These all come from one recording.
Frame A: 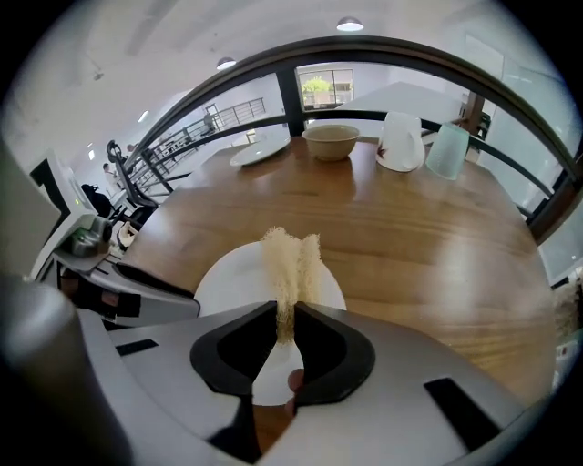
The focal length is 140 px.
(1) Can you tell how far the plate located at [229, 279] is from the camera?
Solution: About 14.0cm.
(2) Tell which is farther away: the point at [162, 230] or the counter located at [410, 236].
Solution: the point at [162, 230]
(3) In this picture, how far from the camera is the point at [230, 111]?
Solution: I'd estimate 310.6cm.
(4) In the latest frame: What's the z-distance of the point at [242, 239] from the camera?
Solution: About 17.8cm.
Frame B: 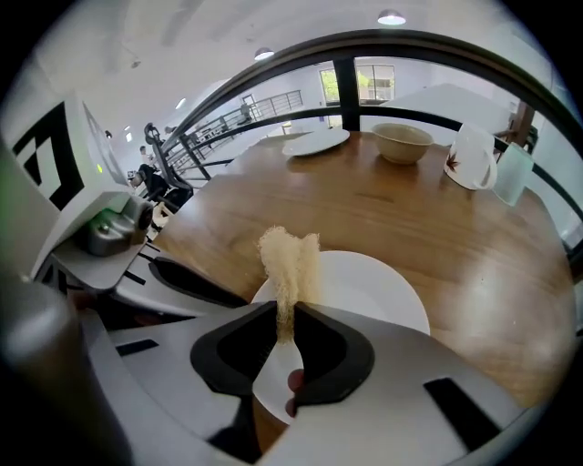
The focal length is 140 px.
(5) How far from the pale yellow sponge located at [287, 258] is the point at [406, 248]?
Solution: roughly 12.2cm
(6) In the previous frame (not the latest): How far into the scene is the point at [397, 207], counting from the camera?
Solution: The depth is 15.7cm.
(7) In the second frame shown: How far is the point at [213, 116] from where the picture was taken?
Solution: Its depth is about 298.3cm.
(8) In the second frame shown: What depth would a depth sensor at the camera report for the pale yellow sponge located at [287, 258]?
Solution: 11.4cm.
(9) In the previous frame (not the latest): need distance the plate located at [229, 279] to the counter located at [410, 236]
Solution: About 21.1cm.
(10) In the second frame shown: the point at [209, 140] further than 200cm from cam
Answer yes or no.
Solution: No.
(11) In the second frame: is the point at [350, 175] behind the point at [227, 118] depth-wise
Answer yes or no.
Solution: No.
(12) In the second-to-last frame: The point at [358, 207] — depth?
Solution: Looks like 17.0cm.
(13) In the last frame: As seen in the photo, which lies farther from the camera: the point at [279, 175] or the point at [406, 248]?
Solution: The point at [279, 175], I'd say.
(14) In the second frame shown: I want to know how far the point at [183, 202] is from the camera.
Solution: The point at [183, 202] sits about 122.6cm away.
